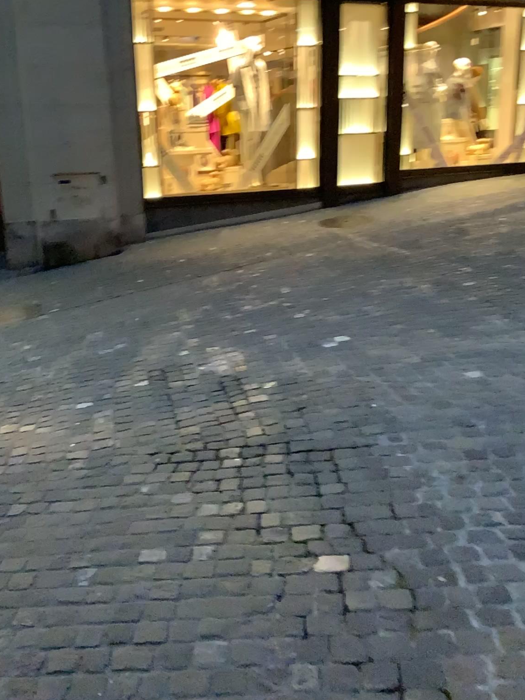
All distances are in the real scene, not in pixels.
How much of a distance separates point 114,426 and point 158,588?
5.06 feet

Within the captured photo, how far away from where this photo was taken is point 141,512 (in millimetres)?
2833

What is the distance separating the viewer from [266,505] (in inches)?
110

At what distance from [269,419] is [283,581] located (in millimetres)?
1377

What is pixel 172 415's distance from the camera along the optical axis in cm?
380

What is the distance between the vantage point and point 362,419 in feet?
11.4

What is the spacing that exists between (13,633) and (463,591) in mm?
1313

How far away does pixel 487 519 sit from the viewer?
8.30 feet

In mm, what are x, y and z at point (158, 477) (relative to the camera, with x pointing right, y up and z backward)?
(-440, -542, -3121)

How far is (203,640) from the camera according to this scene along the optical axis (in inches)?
80.9

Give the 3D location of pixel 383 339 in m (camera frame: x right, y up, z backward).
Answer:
(0.75, 0.06, -4.57)

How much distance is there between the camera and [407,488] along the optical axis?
9.20ft

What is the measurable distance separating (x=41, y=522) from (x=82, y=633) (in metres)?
0.80

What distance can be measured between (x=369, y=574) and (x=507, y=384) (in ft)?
5.72

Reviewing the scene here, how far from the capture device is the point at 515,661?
1869 millimetres

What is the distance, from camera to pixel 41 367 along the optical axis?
4.83 meters

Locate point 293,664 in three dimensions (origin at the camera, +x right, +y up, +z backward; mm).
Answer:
(80, -812, -1931)
